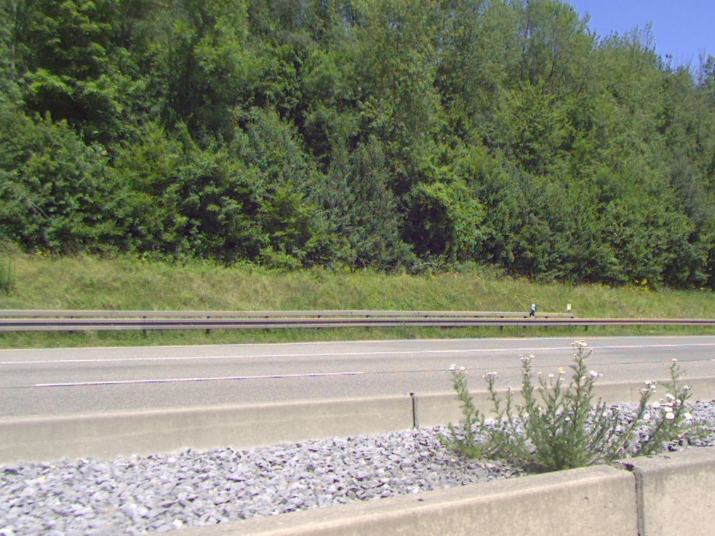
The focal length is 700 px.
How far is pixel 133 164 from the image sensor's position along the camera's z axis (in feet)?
92.0

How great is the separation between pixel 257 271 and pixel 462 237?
13.4 metres

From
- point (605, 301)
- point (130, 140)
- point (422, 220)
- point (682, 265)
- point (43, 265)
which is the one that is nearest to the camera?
point (43, 265)

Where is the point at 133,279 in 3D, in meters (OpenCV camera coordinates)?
(-7.91, 0.39, 24.42)

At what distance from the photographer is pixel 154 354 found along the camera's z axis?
1507 centimetres

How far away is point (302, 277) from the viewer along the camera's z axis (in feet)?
93.8

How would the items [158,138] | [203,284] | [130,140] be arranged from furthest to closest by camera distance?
1. [158,138]
2. [130,140]
3. [203,284]

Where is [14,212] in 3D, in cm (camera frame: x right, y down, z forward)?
(-1215, -187, 2465)

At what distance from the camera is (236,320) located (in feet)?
71.1

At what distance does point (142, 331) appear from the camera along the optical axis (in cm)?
2017

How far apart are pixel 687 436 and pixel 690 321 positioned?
3500cm

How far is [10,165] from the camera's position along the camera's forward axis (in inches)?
987

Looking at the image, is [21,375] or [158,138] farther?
[158,138]

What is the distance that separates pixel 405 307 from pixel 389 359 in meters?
10.3

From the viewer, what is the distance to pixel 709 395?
6029 millimetres

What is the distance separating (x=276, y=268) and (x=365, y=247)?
530 cm

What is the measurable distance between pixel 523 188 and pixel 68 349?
1142 inches

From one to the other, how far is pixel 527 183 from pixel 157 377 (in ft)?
104

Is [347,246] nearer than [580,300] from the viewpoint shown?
Yes

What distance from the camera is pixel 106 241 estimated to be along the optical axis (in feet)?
86.1

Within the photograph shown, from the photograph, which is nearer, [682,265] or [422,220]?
[422,220]

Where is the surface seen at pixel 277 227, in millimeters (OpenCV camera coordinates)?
(-3440, -1645, 29748)

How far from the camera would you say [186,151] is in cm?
2948
